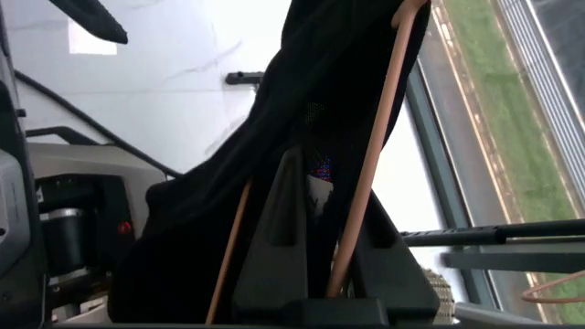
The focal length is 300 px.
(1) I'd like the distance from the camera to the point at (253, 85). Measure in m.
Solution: It's about 1.273 meters away.
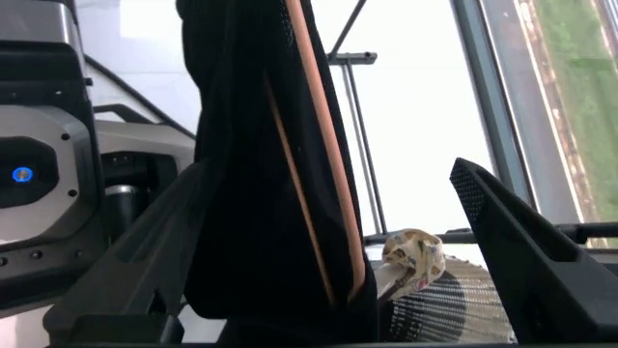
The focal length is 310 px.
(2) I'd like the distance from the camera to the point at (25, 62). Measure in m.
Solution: It's about 0.346 meters away.
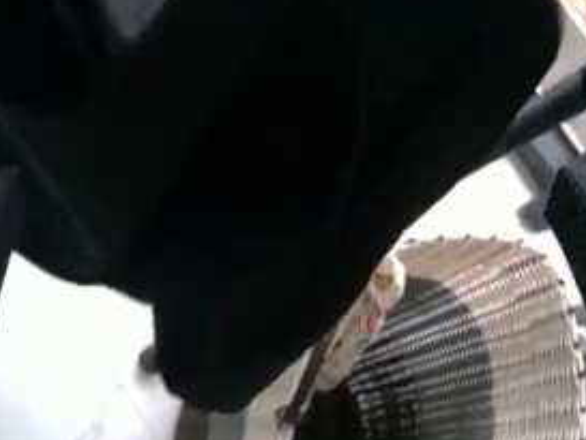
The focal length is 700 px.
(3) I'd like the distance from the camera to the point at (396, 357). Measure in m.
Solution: It's about 1.119 meters away.
